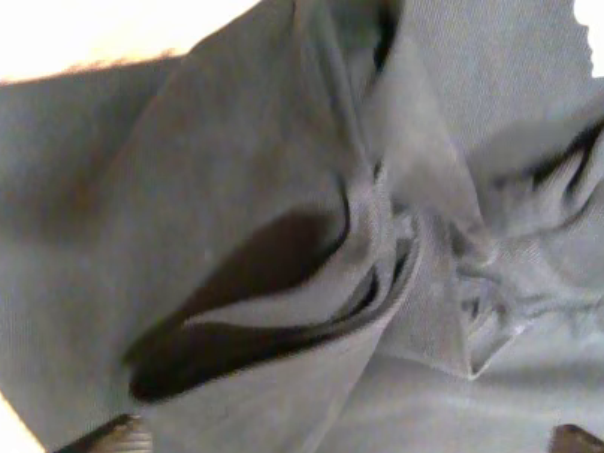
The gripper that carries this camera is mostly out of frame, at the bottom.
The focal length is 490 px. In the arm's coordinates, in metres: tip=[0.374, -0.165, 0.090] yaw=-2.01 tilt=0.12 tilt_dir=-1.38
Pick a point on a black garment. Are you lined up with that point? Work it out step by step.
Black garment: at (359, 241)
Spot straight below the gripper: (327, 296)
Gap right in the picture ~ 0.009 m
Gap up in the picture ~ 0.018 m
Picture right, in the arm's axes = (cos(yaw), sin(yaw)) = (cos(-2.01), sin(-2.01)) = (-0.425, -0.905)
Picture up, in the arm's axes = (-sin(yaw), cos(yaw)) = (0.905, -0.425)
Move = gap right * picture right + gap up * picture up = 0.009 * (-0.425, -0.905) + 0.018 * (0.905, -0.425) = (0.012, -0.016) m
Goal = tip + move = (0.374, -0.165) + (0.012, -0.016) = (0.386, -0.181) m
Distance to move = sqrt(0.012**2 + (-0.016)**2) = 0.02000 m
Lined up (within 0.02 m)? 0.02000 >= 0.02, so no
